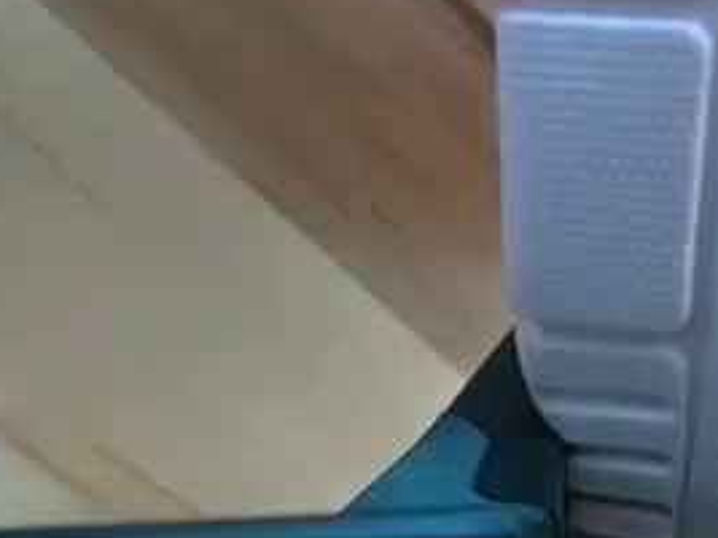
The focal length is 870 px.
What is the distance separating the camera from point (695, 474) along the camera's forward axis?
7.3cm

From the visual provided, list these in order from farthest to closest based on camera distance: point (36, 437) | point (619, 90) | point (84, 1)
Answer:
1. point (36, 437)
2. point (84, 1)
3. point (619, 90)

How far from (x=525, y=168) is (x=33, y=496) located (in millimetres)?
105

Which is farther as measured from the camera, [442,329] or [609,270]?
[442,329]

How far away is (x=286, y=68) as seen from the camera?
12.6 centimetres

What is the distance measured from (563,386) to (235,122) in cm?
7.1

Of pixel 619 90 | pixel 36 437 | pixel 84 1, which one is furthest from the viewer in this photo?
pixel 36 437

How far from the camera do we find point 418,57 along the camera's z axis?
0.129 m

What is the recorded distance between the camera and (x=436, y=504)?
0.062 metres

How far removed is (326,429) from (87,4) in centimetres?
7.3

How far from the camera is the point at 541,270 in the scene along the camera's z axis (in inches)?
2.74

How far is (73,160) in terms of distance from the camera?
126mm

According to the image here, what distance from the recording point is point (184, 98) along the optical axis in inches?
4.94

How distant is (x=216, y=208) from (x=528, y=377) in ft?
0.228

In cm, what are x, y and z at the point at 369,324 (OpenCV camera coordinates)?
(0.2, 0.9, 14.4)

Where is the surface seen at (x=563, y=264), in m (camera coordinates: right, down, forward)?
(0.016, 0.000, 0.069)

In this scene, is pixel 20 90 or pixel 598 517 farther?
pixel 20 90

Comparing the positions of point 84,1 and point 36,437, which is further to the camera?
point 36,437

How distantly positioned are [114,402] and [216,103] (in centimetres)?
4.7

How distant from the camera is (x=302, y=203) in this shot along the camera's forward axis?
0.440 feet

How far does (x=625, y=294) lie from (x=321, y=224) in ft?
0.242

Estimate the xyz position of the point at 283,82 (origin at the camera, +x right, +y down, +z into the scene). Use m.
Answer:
(-0.010, -0.027, 0.127)

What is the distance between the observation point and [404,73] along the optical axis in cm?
13.0
